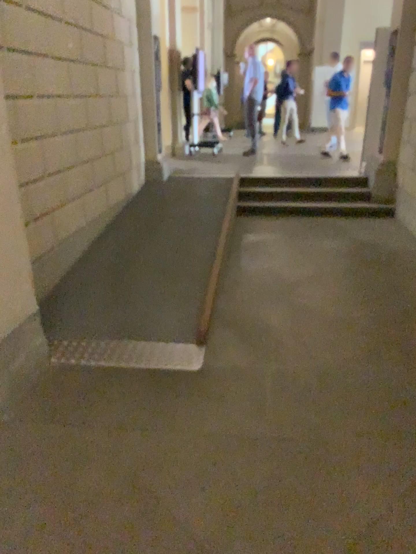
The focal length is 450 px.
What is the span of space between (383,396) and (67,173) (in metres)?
2.92

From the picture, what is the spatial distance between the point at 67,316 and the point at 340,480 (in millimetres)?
2068

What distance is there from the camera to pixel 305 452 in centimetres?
200

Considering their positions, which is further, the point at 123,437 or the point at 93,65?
the point at 93,65

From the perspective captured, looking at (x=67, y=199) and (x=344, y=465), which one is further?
(x=67, y=199)

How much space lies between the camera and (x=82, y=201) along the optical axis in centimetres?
414

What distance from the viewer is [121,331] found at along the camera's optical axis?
297 centimetres

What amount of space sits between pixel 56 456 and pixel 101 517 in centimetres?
42

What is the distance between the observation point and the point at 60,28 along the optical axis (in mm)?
3541

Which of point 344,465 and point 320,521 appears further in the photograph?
point 344,465

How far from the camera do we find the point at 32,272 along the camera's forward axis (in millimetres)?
3352

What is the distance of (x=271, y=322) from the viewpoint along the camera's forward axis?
3.15 m

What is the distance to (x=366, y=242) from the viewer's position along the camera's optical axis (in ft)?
15.9

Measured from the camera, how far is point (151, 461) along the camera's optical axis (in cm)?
196

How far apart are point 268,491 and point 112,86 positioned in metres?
4.42

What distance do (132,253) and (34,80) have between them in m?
1.61

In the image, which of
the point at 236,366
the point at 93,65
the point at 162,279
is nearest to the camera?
the point at 236,366

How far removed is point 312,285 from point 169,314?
1292 millimetres

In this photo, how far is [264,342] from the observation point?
2.91 meters

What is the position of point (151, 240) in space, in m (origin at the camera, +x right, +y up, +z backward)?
(-0.53, 0.30, -4.35)

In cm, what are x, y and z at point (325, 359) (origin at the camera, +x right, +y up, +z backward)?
(71, -53, -272)

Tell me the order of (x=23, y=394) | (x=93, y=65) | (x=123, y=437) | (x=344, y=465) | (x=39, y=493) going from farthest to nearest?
(x=93, y=65)
(x=23, y=394)
(x=123, y=437)
(x=344, y=465)
(x=39, y=493)

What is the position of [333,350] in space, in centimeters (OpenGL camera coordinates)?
(79, -50, -281)
